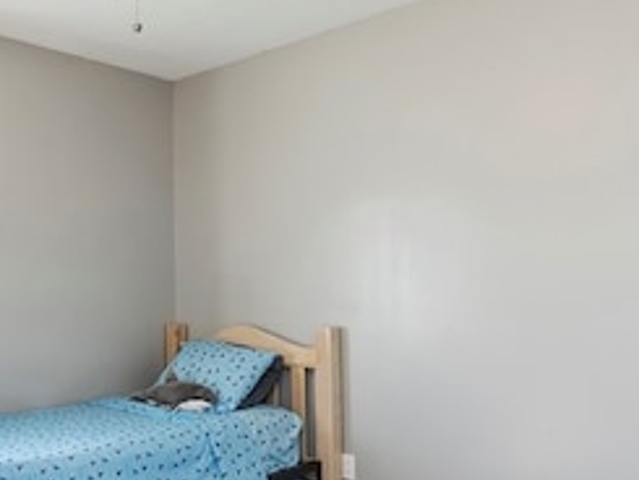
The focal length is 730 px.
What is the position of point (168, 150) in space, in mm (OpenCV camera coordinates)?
(-879, -516, 4148)

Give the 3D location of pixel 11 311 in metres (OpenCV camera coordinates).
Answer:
(-1.45, 0.34, 3.20)

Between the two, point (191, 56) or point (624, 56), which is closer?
point (624, 56)

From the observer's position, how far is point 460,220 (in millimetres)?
3248

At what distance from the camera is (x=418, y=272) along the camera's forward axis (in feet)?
10.9

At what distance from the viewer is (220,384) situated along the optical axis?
3.41 meters

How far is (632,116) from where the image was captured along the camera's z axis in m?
2.94

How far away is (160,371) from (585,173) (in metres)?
2.25

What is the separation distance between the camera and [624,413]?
2.89 metres

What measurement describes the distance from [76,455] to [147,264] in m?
1.72

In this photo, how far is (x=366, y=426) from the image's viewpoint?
3433 mm

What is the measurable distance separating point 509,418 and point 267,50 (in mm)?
2067

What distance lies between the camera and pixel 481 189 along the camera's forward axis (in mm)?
3211

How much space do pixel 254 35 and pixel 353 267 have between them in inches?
47.2

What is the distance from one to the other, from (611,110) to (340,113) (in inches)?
43.2

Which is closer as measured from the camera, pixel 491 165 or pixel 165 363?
pixel 491 165

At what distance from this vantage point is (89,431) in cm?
273

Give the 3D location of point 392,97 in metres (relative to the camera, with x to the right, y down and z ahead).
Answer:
(0.27, -0.61, 3.44)

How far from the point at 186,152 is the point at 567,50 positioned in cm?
194

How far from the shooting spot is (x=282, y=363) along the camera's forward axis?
3582 millimetres
